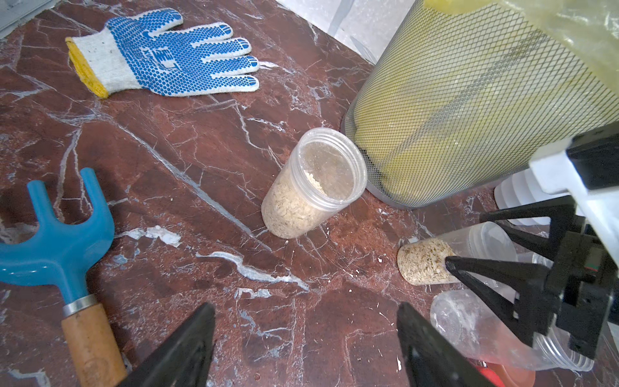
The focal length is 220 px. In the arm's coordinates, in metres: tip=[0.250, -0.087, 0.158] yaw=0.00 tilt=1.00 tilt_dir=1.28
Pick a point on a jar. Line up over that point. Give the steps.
Jar: pixel (325, 151)
Where the gripper would land: (247, 311)
Offset right in the image ~ 0.031 m
Offset up in the image ~ 0.116 m
Image right, in the arm's axes = (cos(yaw), sin(yaw)) = (cos(0.00), sin(0.00)) = (1.000, 0.000)
Image up, in the arm's axes = (-sin(yaw), cos(yaw)) = (0.000, 1.000)
Move = offset right * image right + offset up * image up = 0.031 * (1.000, 0.000) + 0.116 * (0.000, 1.000) = (0.031, 0.116) m
New position = tip + move = (0.250, -0.087) + (0.031, 0.116) = (0.281, 0.029) m
Length of the move = sqrt(0.031**2 + 0.116**2) = 0.120 m
Lined up before moving (within 0.02 m)? 0.120 >= 0.02, so no
